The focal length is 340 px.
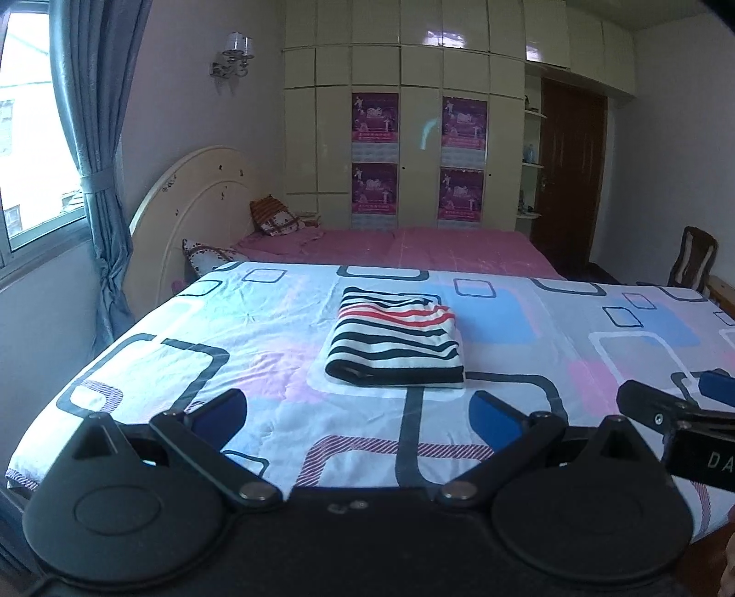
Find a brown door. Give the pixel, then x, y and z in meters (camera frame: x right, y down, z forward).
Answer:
(570,174), at (2.171, -1.400, 2.813)

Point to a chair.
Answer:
(694,263)

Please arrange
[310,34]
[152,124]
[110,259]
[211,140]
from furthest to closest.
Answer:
[310,34], [211,140], [152,124], [110,259]

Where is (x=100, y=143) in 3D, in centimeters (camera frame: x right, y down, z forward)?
(-82.4, -53.5, 75.5)

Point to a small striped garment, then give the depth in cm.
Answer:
[397,340], 52.8 cm

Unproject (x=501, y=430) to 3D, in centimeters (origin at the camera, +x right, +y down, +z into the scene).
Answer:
(4.9, 4.1, 10.6)

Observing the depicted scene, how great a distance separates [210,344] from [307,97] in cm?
254.2

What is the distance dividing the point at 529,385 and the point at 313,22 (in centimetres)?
299.5

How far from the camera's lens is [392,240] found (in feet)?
6.93

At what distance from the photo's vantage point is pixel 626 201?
2.48 metres

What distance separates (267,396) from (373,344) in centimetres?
17.7

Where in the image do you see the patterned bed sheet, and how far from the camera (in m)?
[229,330], 0.629 m

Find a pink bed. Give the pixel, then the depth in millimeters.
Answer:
(414, 247), 1870 millimeters

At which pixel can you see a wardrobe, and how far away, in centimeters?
[414,137], 247.6 centimeters

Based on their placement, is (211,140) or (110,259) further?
(211,140)

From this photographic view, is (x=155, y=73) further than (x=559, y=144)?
No

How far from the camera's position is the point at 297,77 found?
2.29 m

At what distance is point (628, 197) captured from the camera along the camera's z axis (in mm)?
2425

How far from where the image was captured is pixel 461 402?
0.46 meters

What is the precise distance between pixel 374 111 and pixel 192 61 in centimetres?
157.6

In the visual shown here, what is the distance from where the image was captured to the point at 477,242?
2.01m

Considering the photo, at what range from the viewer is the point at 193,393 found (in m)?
0.46

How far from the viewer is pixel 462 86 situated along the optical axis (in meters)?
2.21
